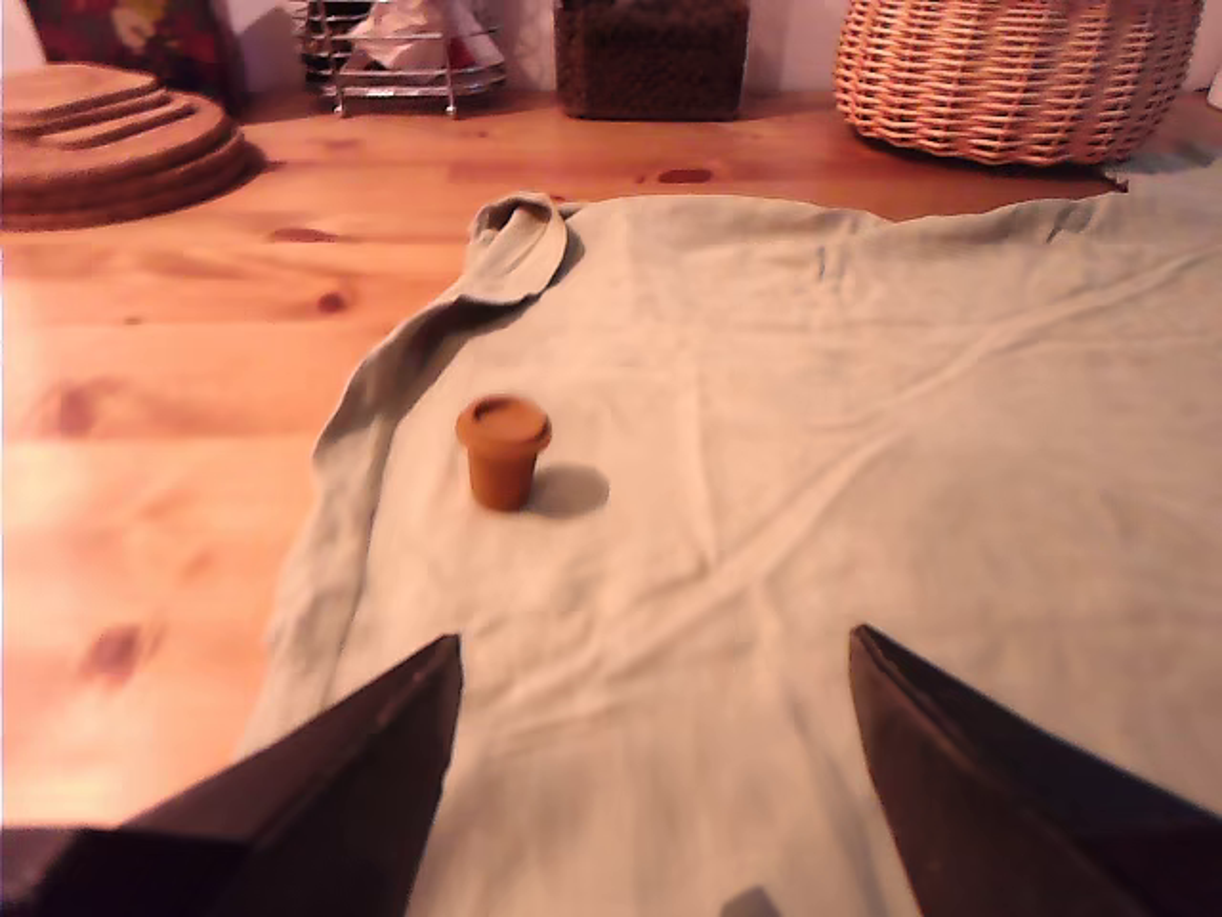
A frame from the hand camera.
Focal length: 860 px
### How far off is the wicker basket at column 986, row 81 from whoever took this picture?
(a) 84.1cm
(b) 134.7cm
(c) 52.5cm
c

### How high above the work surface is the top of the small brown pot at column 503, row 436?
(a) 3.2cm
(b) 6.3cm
a

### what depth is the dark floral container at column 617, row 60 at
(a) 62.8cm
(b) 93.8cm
a

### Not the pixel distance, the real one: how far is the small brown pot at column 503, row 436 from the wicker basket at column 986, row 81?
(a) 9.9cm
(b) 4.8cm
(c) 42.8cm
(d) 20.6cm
c

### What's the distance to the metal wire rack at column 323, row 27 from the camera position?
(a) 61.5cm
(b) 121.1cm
a

